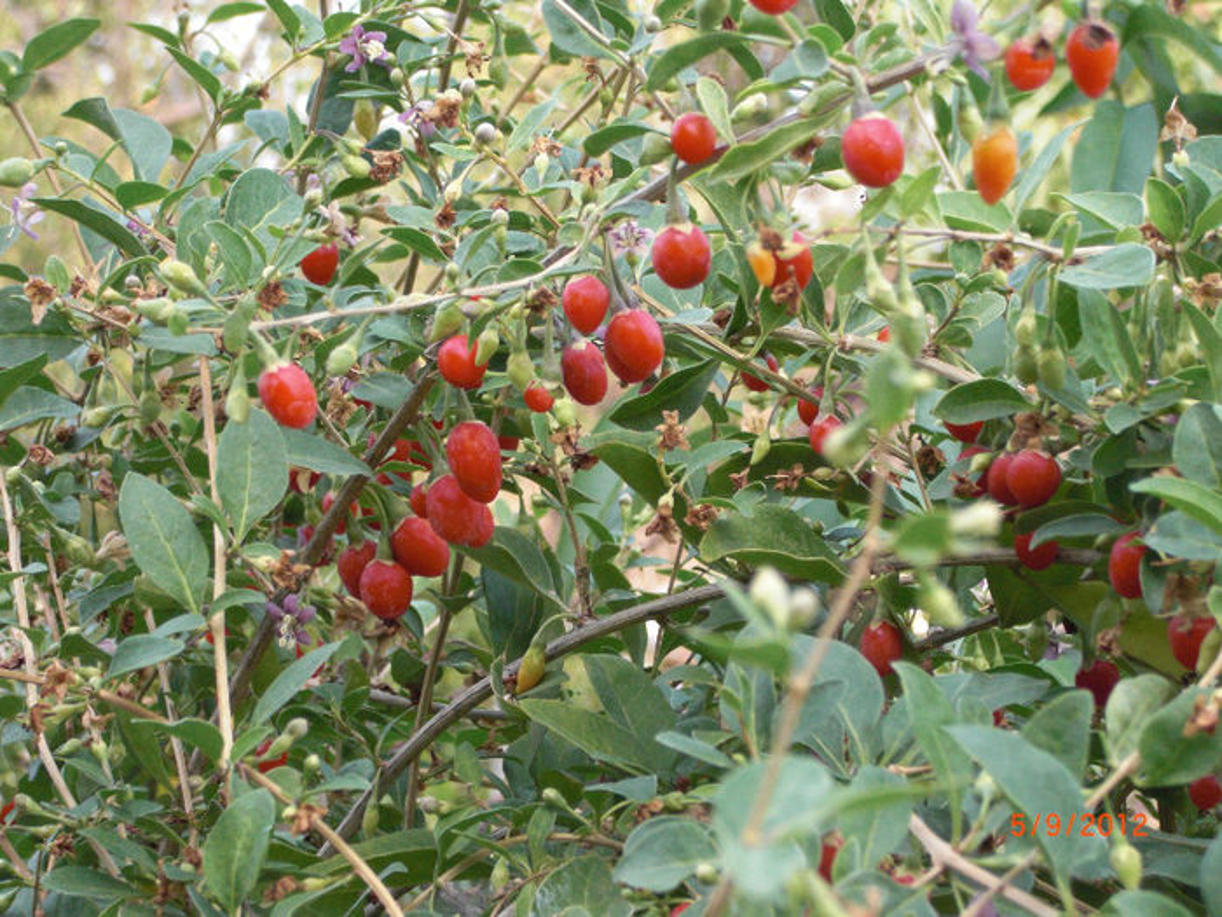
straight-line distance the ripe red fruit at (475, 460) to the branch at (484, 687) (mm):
47
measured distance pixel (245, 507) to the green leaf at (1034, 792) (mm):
164
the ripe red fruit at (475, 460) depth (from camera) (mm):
383
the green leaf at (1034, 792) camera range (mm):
281
